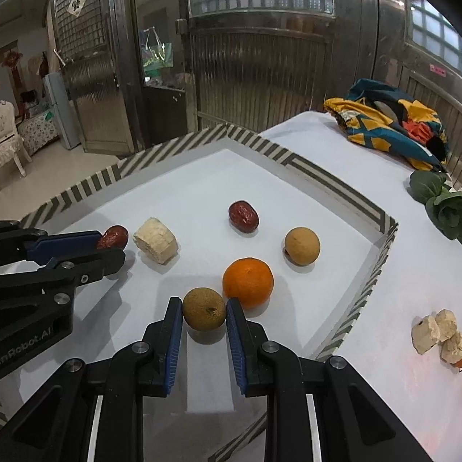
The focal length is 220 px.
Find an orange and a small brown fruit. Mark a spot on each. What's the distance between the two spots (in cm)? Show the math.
Orange: at (249, 281), depth ≈ 12.4 cm
Small brown fruit: at (243, 215), depth ≈ 16.9 cm
Gap across the image ≈ 4.4 cm
Depth gap = 16.9 - 12.4 = 4.5 cm
Distance = sqrt(gap across the image^2 + depth gap^2) = sqrt(4.4^2 + 4.5^2) = 6.3 cm
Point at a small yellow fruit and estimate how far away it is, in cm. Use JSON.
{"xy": [301, 242], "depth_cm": 14.3}
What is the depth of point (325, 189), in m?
0.190
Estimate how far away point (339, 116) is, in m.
0.314
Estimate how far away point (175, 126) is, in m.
1.338
